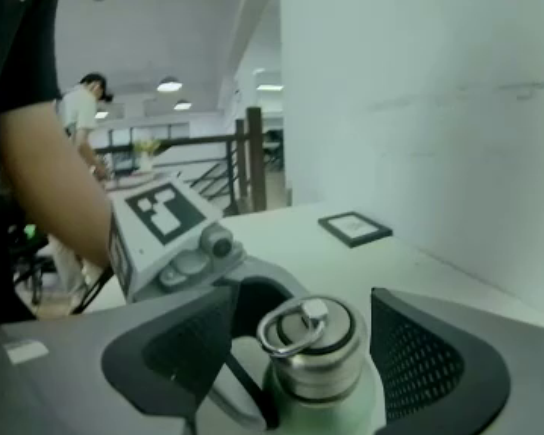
**Between the lid at (x=309, y=347) and point (x=462, y=14), what's the distance?**
0.462 m

**Given the lid at (x=309, y=347) and point (x=423, y=138), return the one closer to the camera.**
The lid at (x=309, y=347), it seems.

**Find the depth of point (x=408, y=181).**
It's about 0.405 m away.

**Tell me if point (x=484, y=132) is nearer to the camera than 0.1 m.**
no

**How far from point (x=408, y=181) is point (x=147, y=129)?**
The distance is about 5.975 m.

